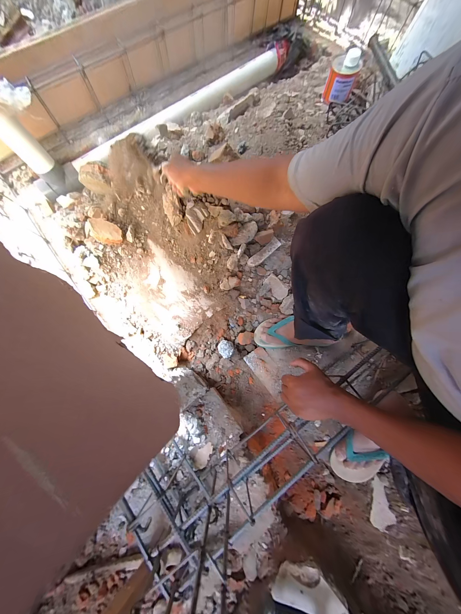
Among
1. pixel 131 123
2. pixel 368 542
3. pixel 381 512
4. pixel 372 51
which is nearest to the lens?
pixel 381 512

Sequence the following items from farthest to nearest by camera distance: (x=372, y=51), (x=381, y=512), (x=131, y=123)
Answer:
(x=131, y=123) → (x=372, y=51) → (x=381, y=512)

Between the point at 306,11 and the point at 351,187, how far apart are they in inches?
69.30

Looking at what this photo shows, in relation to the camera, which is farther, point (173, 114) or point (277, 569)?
point (173, 114)

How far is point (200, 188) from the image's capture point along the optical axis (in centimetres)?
51.9

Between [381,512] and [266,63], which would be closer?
[381,512]

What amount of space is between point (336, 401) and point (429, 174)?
1.304ft

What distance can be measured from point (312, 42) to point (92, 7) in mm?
1142

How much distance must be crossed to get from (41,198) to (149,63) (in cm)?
79.8

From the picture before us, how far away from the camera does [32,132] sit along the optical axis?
0.878 meters

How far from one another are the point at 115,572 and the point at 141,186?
1.137 meters

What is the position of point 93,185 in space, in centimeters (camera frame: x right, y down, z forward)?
(-56.5, -50.0, 83.0)

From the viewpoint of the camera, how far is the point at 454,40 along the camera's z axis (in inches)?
25.78

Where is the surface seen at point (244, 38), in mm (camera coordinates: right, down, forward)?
(74, -1396, 1047)

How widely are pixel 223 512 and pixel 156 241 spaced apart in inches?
35.45

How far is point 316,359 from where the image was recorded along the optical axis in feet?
2.250

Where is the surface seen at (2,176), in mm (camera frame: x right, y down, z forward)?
(-992, -571, 879)

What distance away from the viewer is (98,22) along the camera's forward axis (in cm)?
77.4

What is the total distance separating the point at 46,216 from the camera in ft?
2.741

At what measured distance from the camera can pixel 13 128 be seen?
0.685m

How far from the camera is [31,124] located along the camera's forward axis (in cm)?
86.0

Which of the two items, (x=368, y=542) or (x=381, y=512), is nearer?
(x=381, y=512)

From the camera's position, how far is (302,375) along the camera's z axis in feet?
1.565
